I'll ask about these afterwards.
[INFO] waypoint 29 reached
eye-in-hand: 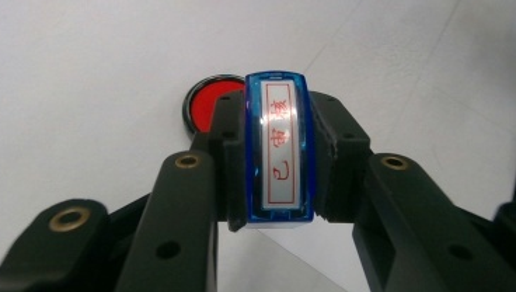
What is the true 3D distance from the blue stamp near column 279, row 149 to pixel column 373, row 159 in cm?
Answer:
It's about 3.0 cm.
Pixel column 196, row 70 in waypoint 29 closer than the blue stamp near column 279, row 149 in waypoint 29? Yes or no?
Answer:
No
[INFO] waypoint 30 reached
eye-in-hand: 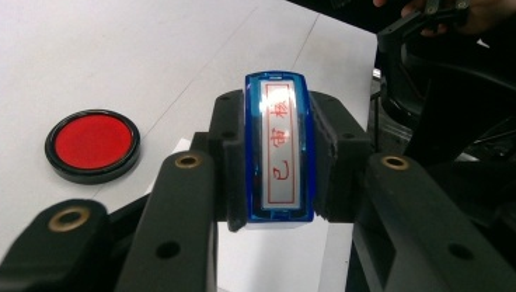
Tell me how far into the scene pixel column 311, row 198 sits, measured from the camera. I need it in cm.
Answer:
The depth is 10.2 cm.
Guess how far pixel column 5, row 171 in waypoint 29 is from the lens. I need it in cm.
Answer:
It's 19.5 cm away.
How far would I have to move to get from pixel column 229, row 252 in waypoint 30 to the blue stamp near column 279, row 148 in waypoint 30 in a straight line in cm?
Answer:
Straight line: 14.8 cm.
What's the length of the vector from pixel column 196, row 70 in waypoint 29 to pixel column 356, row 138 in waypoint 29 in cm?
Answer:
~19.7 cm
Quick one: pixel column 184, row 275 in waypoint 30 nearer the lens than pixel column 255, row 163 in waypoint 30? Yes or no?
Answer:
Yes
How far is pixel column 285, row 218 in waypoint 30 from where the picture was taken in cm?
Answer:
Pixel column 285, row 218 in waypoint 30 sits about 10.2 cm away.
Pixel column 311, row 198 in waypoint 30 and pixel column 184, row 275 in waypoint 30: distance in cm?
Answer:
I'd say 6.1 cm.
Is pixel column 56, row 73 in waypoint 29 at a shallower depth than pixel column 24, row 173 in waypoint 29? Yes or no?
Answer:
No
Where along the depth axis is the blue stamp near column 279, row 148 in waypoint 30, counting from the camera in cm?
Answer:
10.1 cm, roughly.
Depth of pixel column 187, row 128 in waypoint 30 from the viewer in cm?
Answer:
Its depth is about 28.7 cm.
